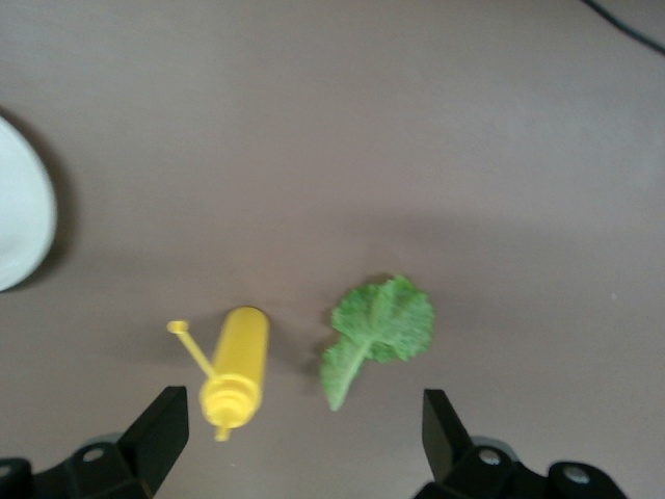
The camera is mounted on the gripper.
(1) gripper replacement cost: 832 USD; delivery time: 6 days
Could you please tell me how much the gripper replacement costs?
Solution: The gripper replacement costs 832 USD.
(2) How far does the surface at (17, 130) lie from the point of view of this shot?
Solution: 381 mm.
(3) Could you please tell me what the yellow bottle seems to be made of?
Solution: Plastic, it seems
(4) How long would a straight line from the yellow squeeze bottle at (234, 368) to the surface at (245, 71) be?
Solution: 278 mm.
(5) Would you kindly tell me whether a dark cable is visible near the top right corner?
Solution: Yes, it is
(6) Along the viewing direction, how far away is the yellow squeeze bottle at (234, 368)?
Solution: 342 mm.
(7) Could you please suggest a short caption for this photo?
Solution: Squeeze bottle and leaf before a gripper
(8) Given the surface at (236, 94) and the surface at (577, 250), return the one farther from the camera.
Solution: The surface at (577, 250).
